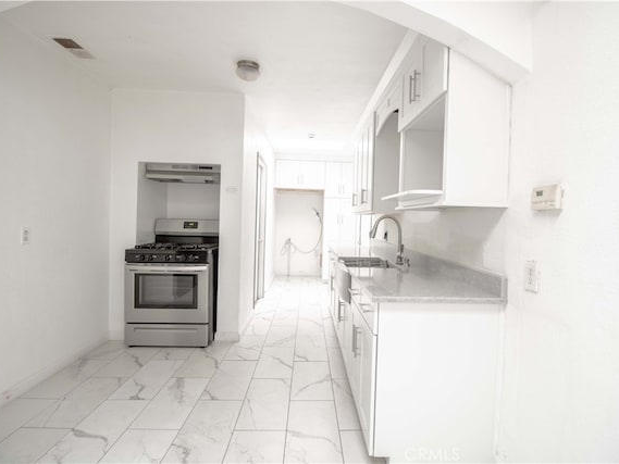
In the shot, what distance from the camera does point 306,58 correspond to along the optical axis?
2486 millimetres

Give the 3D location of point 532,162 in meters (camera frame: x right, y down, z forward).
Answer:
(0.94, -0.29, 1.34)

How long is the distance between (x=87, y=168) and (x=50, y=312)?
47.2 inches

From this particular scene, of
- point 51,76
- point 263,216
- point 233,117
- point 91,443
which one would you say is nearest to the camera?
point 91,443

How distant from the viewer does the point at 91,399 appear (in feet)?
7.03

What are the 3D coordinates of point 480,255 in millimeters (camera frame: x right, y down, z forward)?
(921, 129, 1718)

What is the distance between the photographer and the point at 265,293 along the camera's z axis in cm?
525

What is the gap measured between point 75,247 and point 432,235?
2851 mm

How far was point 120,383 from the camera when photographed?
2360 millimetres

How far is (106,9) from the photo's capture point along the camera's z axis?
195cm

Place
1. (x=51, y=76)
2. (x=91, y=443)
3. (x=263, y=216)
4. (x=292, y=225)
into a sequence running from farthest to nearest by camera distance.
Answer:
(x=292, y=225)
(x=263, y=216)
(x=51, y=76)
(x=91, y=443)

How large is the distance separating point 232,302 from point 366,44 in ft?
8.28

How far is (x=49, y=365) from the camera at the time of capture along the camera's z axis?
8.00 ft

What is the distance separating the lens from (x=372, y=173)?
9.28ft

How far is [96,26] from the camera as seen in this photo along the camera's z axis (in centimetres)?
214

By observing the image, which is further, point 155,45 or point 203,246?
point 203,246

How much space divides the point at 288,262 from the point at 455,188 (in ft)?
18.2

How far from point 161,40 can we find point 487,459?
3.16 metres

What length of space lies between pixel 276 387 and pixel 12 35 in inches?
113

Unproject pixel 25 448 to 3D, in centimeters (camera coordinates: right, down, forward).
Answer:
(-144, 110, 168)

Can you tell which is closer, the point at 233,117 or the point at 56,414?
the point at 56,414

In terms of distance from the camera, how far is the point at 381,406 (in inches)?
57.9

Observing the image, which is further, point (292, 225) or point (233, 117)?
point (292, 225)
